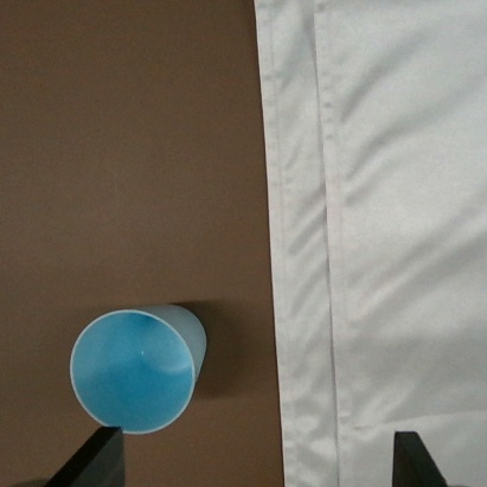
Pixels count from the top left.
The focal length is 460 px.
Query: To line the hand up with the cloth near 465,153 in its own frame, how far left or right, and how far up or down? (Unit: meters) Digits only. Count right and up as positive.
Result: [+0.138, +0.137]
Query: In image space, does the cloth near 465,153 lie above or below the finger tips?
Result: Above
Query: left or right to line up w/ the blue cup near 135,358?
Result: left
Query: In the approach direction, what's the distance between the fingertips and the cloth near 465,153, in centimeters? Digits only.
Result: 18.1
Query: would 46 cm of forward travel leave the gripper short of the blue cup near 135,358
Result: No
